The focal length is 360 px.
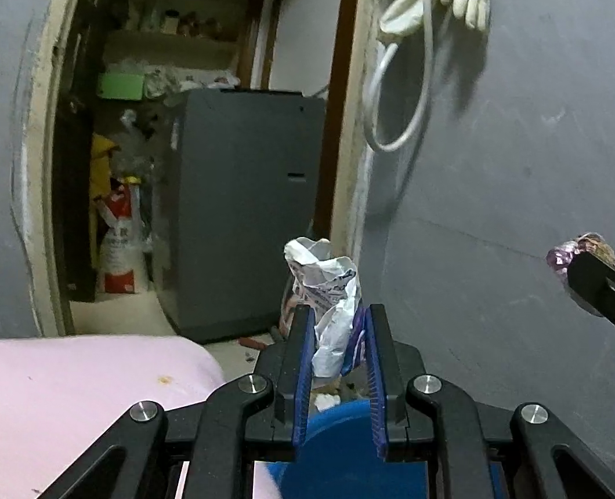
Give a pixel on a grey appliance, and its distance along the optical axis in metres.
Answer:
(241, 211), 1.121 metres

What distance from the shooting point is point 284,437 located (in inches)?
2.74

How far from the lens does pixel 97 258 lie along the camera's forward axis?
1414 mm

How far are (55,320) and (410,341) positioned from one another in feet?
2.775

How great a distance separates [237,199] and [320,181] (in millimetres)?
303

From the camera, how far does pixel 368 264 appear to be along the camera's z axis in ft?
3.053

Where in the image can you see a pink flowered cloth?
(15, 403)

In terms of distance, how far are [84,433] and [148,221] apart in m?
1.467

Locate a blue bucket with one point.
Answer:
(334, 466)

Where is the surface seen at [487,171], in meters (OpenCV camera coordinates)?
(0.366, -0.157, 0.646)

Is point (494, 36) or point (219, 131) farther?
point (219, 131)

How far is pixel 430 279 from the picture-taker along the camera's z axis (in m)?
0.808

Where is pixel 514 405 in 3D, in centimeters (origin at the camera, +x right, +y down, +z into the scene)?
(42.1, 33.7, 59.8)

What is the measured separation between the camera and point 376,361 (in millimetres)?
93

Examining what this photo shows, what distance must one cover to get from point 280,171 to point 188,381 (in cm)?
95.3

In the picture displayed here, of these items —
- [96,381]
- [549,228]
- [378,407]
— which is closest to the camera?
[378,407]

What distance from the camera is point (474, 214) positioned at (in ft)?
2.245

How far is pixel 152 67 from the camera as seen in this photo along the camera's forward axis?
5.204ft

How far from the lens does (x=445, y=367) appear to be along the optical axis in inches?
30.36

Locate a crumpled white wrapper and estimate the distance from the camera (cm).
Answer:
(328,292), 12.4 cm

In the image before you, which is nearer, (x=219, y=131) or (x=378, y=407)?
(x=378, y=407)
